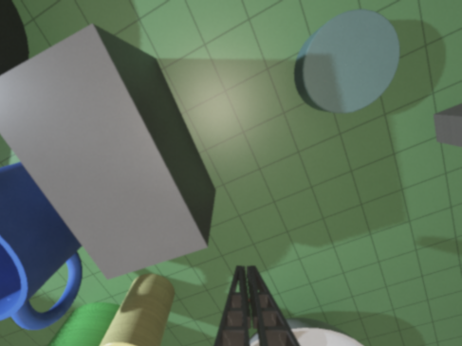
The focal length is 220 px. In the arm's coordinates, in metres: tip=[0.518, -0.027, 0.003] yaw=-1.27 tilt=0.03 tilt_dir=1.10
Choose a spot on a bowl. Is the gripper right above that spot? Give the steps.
Bowl: at (321, 343)
Going straight down, the gripper lands at: (239, 208)
Error right in the picture ~ 0.085 m
Error up in the picture ~ -0.155 m
Picture right, in the arm's axes = (cos(yaw), sin(yaw)) = (cos(-1.27), sin(-1.27)) = (0.296, -0.955)
Picture up, in the arm's axes = (-sin(yaw), cos(yaw)) = (0.955, 0.296)
Move = error right * picture right + error up * picture up = 0.085 * (0.296, -0.955) + (-0.155) * (0.955, 0.296) = (-0.123, -0.127) m
Goal = tip + move = (0.518, -0.027) + (-0.123, -0.127) = (0.395, -0.154) m
Length of the move = sqrt((-0.123)**2 + (-0.127)**2) = 0.177 m
Lined up (within 0.02 m)? 0.177 >= 0.02, so no
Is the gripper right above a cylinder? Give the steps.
Cylinder: at (138, 323)
Going straight down, the gripper lands at: (239, 208)
Error right in the picture ~ -0.077 m
Error up in the picture ~ -0.072 m
Picture right, in the arm's axes = (cos(yaw), sin(yaw)) = (cos(-1.27), sin(-1.27)) = (0.296, -0.955)
Picture up, in the arm's axes = (-sin(yaw), cos(yaw)) = (0.955, 0.296)
Move = error right * picture right + error up * picture up = -0.077 * (0.296, -0.955) + (-0.072) * (0.955, 0.296) = (-0.092, 0.052) m
Goal = tip + move = (0.518, -0.027) + (-0.092, 0.052) = (0.426, 0.025) m
Length of the move = sqrt((-0.092)**2 + 0.052**2) = 0.106 m
Lined up (within 0.02 m)? 0.106 >= 0.02, so no
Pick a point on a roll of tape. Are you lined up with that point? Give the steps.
Roll of tape: at (80, 335)
Going straight down, the gripper lands at: (239, 208)
Error right in the picture ~ -0.142 m
Error up in the picture ~ -0.109 m
Picture right, in the arm's axes = (cos(yaw), sin(yaw)) = (cos(-1.27), sin(-1.27)) = (0.296, -0.955)
Picture up, in the arm's axes = (-sin(yaw), cos(yaw)) = (0.955, 0.296)
Move = error right * picture right + error up * picture up = -0.142 * (0.296, -0.955) + (-0.109) * (0.955, 0.296) = (-0.146, 0.103) m
Goal = tip + move = (0.518, -0.027) + (-0.146, 0.103) = (0.372, 0.076) m
Length of the move = sqrt((-0.146)**2 + 0.103**2) = 0.179 m
Lined up (within 0.02 m)? 0.179 >= 0.02, so no
